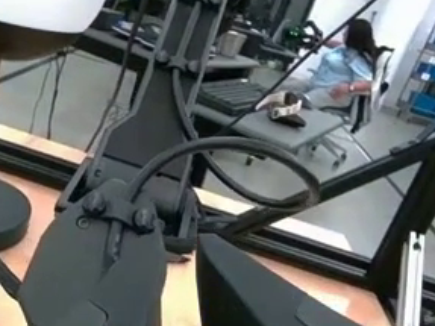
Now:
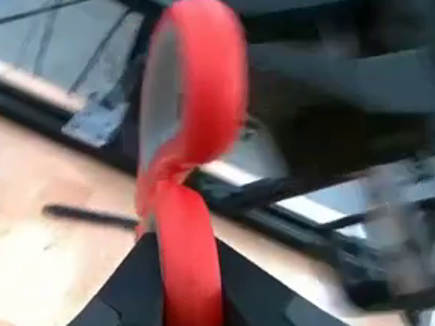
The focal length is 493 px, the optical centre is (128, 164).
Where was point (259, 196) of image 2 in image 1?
[251, 223]
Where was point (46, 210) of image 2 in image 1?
hidden
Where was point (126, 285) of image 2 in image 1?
on the gripper
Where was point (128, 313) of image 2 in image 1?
on the gripper
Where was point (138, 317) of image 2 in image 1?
on the gripper
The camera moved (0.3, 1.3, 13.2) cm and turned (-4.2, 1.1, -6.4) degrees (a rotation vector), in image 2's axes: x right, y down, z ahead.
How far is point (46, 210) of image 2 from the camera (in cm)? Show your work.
Match in image 1: hidden, so can't triangulate
Estimated depth ≈ 46.3 cm
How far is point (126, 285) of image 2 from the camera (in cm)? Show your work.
Match in image 1: it moves with the camera, so can't triangulate
Estimated depth ≈ 7.8 cm
